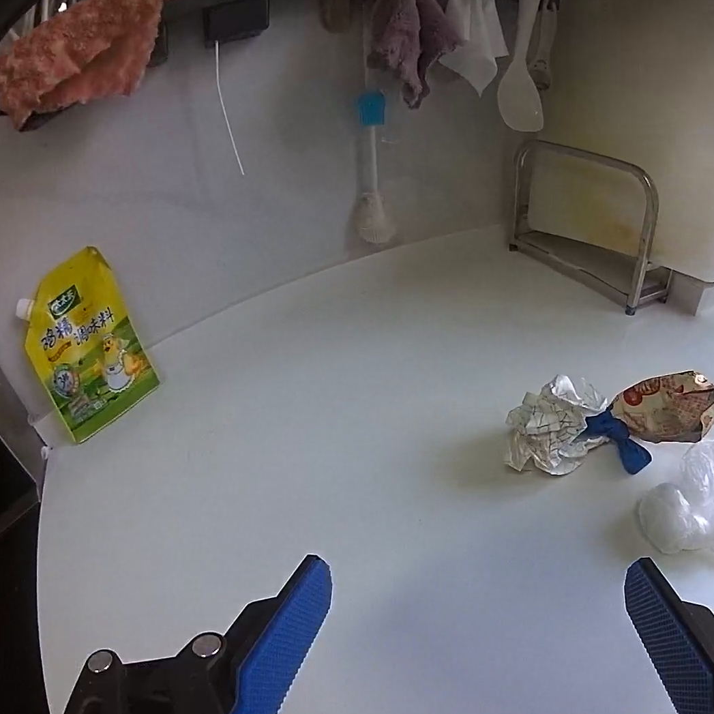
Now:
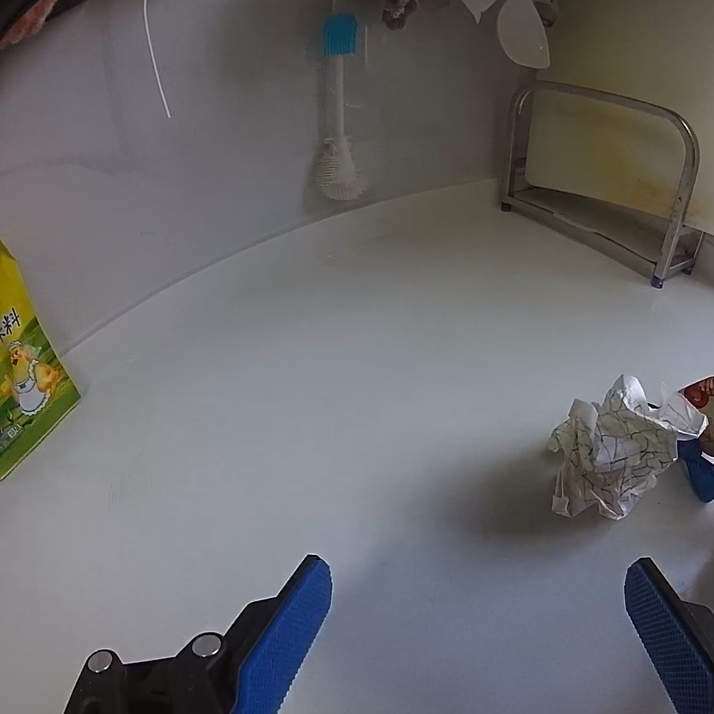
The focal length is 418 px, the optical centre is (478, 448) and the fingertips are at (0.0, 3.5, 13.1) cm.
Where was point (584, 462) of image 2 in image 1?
[522, 429]
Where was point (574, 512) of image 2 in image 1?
[518, 466]
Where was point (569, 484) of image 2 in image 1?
[514, 445]
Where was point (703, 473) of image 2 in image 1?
[631, 452]
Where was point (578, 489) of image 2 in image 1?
[520, 448]
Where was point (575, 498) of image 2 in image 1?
[518, 454]
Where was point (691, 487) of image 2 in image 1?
[621, 462]
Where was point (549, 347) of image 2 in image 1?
[527, 361]
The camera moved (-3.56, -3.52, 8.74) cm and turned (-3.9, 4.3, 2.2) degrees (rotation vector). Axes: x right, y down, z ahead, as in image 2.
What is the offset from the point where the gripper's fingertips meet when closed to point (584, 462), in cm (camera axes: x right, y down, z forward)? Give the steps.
In image 1: (522, 429)
Lens distortion: small
Corrected for the turn = (522, 429) rotated by (3.9, -4.3, -2.2) degrees = (489, 399)
Disparity in x = 489 - 584 = -95 px
Pixels from centre = 489 - 478 = 11 px
Depth = (focal length × move right - pixels from centre × move ahead) / disparity = (418 × (-3.56) - 11 × 8.74) / (-95) = (-1488.08 - 96.14) / (-95) = -1584.22 / (-95) = 16.7 cm
Right of the camera = (x - centre x) × depth / focal length = (584 - 478) × 16.7 / 418 = 4.2 cm
Down from the camera = (y - centre y) × depth / focal length = (462 - 448) × 16.7 / 418 = 0.6 cm
From the fingertips = (right, down, depth) - fingertips = (4.2, 0.6, 16.7) - (0.0, 3.5, 13.1) = (4.2, -2.9, 3.6) cm
Would closing now pinch that exact spot? no
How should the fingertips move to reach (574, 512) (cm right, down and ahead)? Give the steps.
In image 1: (518, 466)
Lens distortion: small
Corrected for the turn = (518, 466) rotated by (3.9, -4.3, -2.2) degrees = (487, 437)
Disparity in x = 487 - 574 = -87 px
Pixels from centre = 487 - 478 = 9 px
Depth = (focal length × move right - pixels from centre × move ahead) / disparity = (418 × (-3.56) - 9 × 8.74) / (-87) = (-1488.08 - 78.66) / (-87) = -1566.74 / (-87) = 18.0 cm
Right of the camera = (x - centre x) × depth / focal length = (574 - 478) × 18.0 / 418 = 4.1 cm
Down from the camera = (y - centre y) × depth / focal length = (512 - 448) × 18.0 / 418 = 2.8 cm
From the fingertips = (right, down, depth) - fingertips = (4.1, 2.8, 18.0) - (0.0, 3.5, 13.1) = (4.1, -0.7, 4.9) cm
Would closing now pinch that exact spot? no
